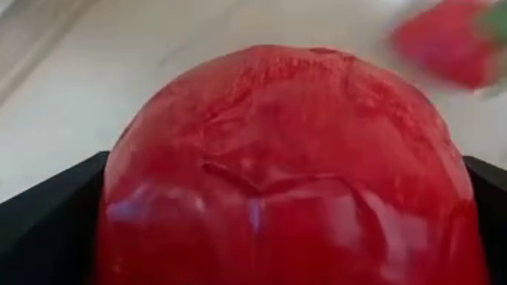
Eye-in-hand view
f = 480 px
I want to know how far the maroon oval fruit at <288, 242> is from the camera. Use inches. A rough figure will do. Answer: 3
